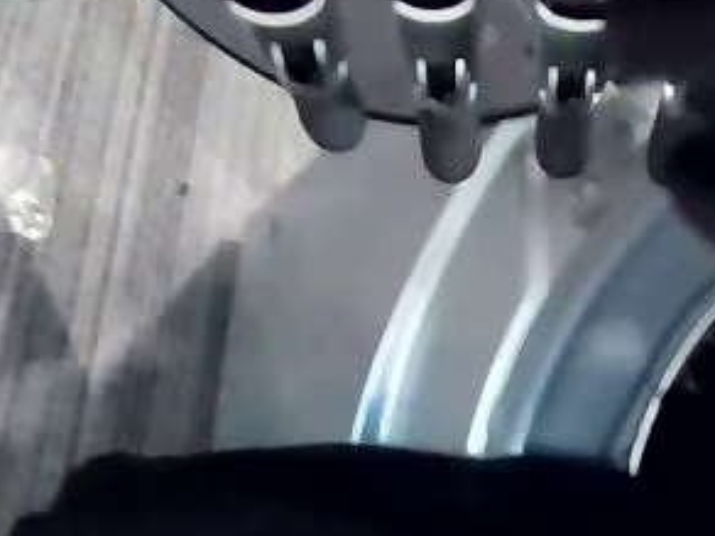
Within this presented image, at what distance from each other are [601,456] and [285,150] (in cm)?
43.0

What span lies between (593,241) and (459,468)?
0.105 meters

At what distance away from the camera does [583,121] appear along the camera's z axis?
192 millimetres

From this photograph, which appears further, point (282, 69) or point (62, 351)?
point (62, 351)

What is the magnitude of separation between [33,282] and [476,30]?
0.420 m

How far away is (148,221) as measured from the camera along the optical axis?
1.870 ft

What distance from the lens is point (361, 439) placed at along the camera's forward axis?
0.332m

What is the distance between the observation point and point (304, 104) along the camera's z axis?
0.195 meters

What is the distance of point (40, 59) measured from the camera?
568 millimetres

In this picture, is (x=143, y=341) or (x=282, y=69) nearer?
(x=282, y=69)

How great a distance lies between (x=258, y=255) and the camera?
562 mm

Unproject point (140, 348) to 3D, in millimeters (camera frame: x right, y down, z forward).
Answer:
(-139, 54, 540)

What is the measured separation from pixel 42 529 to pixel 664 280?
30.2cm

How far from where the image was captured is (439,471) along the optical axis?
29.3cm

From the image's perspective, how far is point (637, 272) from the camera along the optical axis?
0.267 metres

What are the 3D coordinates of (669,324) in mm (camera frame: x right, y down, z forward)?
(121, 21, 271)

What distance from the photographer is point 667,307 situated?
0.882 ft

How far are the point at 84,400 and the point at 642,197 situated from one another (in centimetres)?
38.6

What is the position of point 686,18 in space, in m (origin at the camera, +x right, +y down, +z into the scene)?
(0.027, -0.021, 0.058)

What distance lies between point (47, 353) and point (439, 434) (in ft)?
0.982
